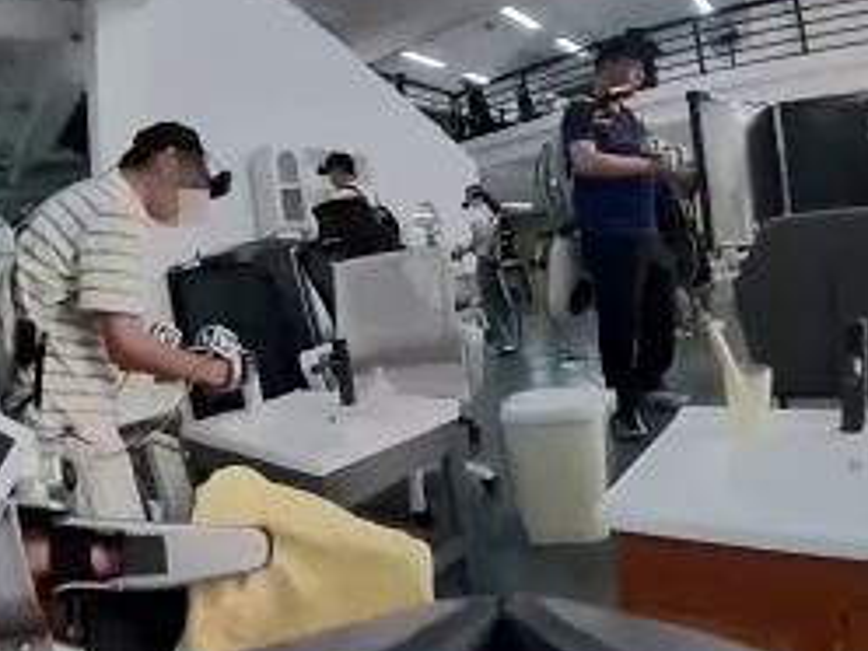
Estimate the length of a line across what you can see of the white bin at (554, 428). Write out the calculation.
Real size ≈ 25.5 cm
Opposite edges: (512, 465), (607, 465)
Size in the image = 607 - 512 = 95 px
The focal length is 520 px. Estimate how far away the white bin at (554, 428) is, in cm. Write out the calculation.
Depth = focal length · real size / size in the image = 520 · 25.5 / 95 = 139.6 cm
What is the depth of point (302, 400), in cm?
146.4
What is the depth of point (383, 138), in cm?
452.2
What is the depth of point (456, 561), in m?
1.24
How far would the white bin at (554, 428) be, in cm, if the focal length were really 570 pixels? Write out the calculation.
Depth = focal length · real size / size in the image = 570 · 25.5 / 95 = 153.0 cm
